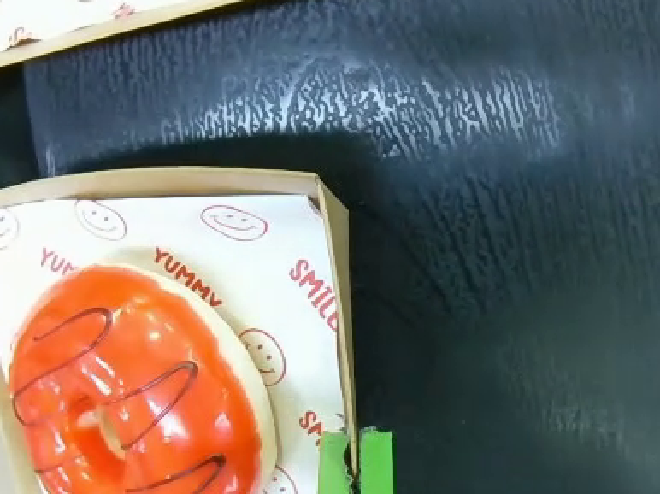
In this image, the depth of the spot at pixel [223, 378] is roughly 0.149 m.
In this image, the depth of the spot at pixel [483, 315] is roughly 0.205 m.
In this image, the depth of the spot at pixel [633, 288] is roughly 0.194 m.
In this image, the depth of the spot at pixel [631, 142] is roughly 0.182 m.
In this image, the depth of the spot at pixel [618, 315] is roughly 0.198 m.
